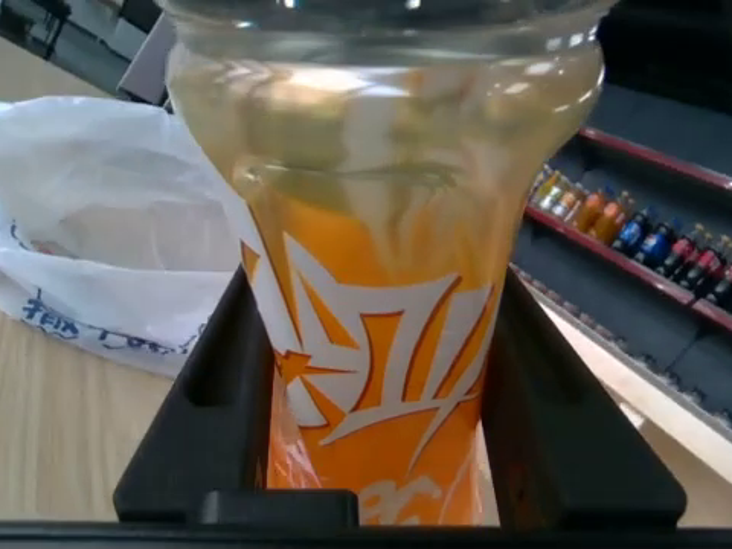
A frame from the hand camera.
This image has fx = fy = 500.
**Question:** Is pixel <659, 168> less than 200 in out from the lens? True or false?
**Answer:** True

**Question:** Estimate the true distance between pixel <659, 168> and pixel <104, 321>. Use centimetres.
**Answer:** 265.9 cm

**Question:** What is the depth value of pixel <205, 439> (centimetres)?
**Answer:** 7.1 cm

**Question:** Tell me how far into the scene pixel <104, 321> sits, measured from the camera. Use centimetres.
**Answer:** 31.4 cm

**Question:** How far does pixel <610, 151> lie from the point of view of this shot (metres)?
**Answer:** 2.595 m

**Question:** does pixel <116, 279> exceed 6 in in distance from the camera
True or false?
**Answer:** True

